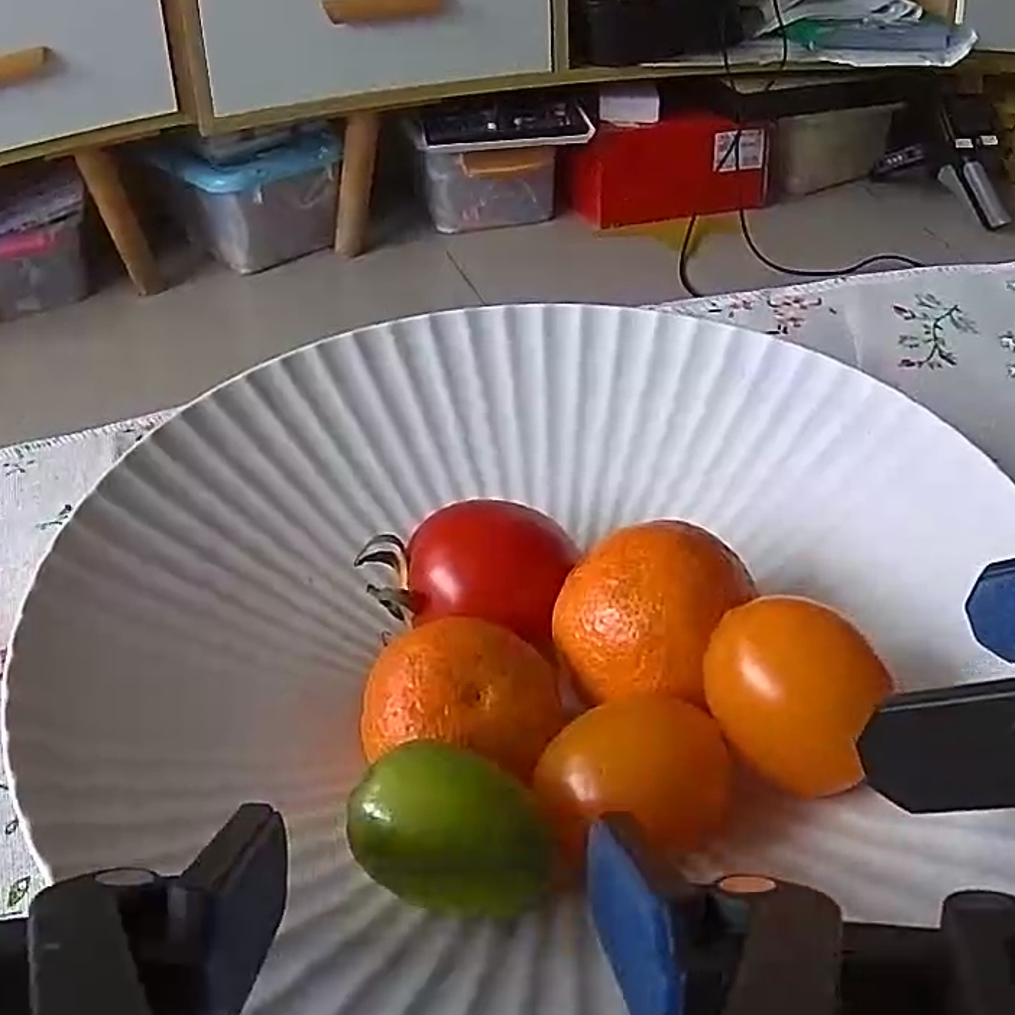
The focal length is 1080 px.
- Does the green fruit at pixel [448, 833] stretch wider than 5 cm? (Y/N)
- N
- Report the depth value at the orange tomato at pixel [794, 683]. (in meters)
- The depth is 0.174 m.
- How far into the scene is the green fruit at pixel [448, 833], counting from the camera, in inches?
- Somewhere near 6.5 in.
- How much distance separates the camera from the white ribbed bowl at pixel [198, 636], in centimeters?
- I'd estimate 22.1 cm.
